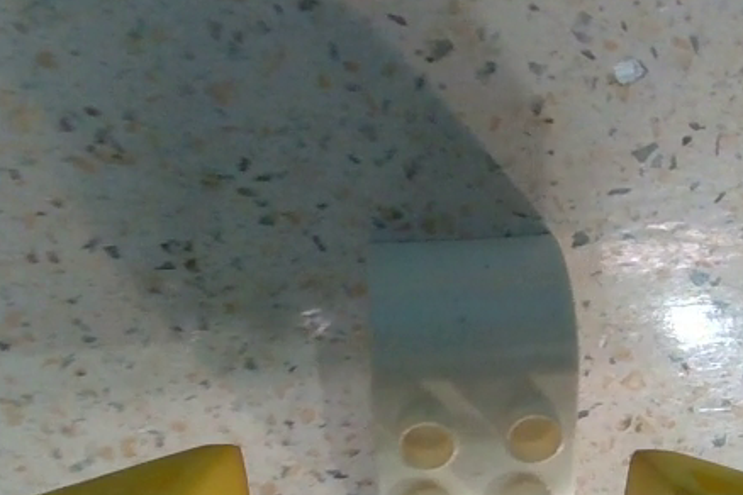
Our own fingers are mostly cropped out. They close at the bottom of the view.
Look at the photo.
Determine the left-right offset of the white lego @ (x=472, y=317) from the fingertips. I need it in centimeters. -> right by 0.6 centimetres
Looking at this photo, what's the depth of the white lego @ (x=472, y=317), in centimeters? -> 10.1 centimetres
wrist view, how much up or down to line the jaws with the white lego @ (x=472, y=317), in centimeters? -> up by 1.7 centimetres
